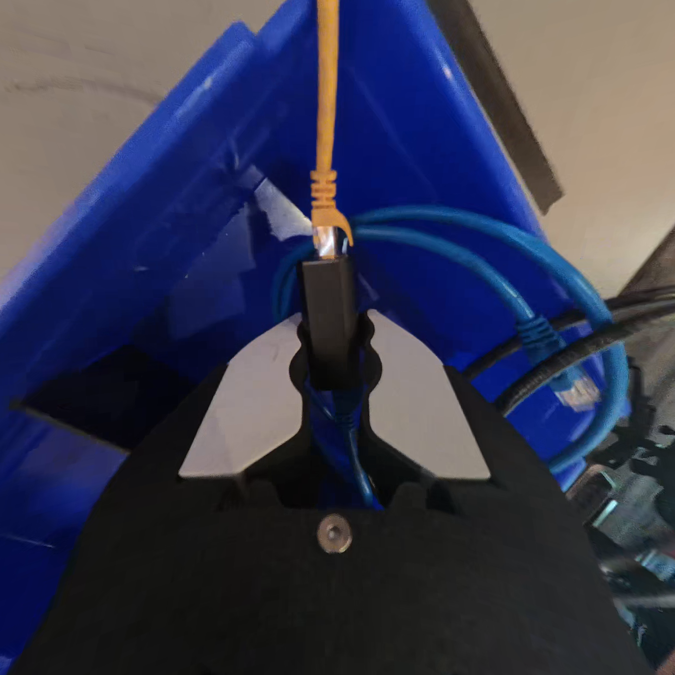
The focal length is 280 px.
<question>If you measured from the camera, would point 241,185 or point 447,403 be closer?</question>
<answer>point 447,403</answer>
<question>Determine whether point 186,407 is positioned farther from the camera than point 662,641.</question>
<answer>no</answer>
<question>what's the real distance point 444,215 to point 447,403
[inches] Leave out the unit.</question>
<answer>2.4</answer>
